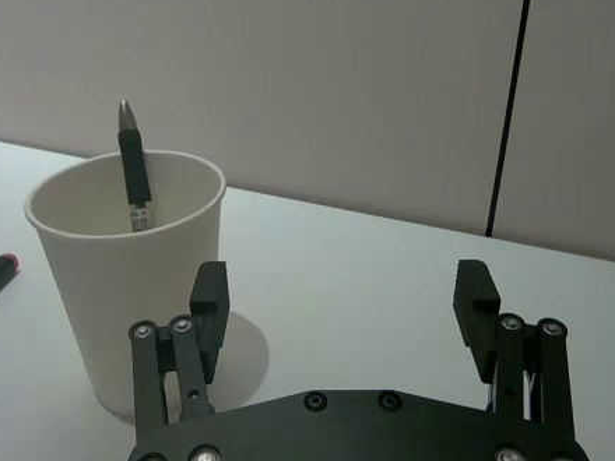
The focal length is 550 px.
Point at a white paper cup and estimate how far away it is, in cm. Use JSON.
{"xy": [119, 278], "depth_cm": 22.4}
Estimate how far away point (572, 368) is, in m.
0.309
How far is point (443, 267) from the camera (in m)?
0.399
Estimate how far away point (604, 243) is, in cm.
41.1
